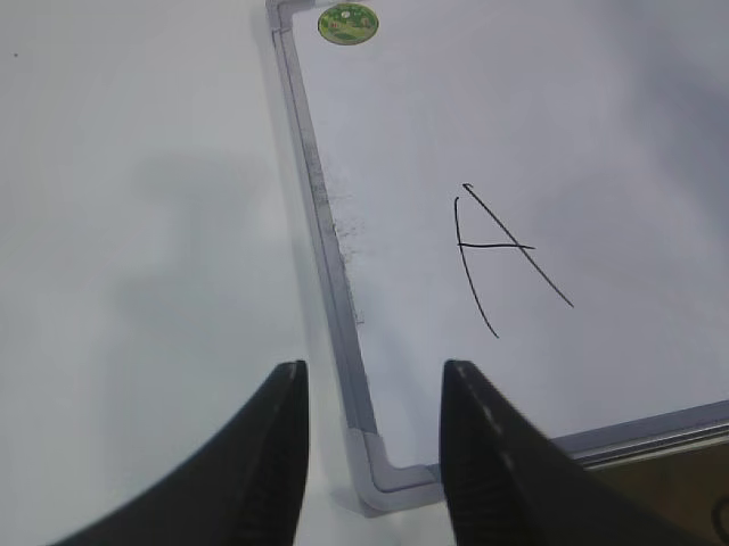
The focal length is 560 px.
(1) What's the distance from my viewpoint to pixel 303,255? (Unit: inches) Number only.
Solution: 16.1
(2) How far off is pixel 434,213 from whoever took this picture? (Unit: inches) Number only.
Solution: 16.6
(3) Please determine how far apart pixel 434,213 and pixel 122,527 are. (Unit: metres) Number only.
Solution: 0.371
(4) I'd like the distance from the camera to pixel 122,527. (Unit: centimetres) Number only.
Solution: 6.4
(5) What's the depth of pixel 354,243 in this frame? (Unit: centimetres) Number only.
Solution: 41.0
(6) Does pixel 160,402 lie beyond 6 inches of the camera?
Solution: Yep
